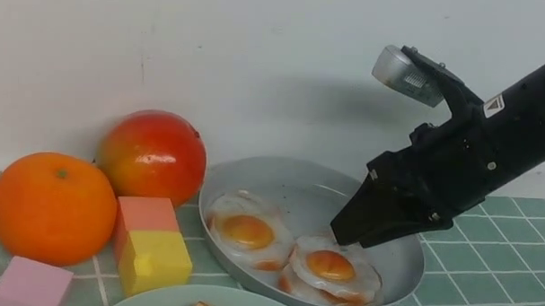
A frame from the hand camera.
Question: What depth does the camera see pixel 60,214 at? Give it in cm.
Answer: 53 cm from the camera.

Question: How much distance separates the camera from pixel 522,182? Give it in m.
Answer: The depth is 0.88 m.

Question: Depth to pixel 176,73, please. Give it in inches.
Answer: About 25 in from the camera.

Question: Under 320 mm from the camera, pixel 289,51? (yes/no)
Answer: No.

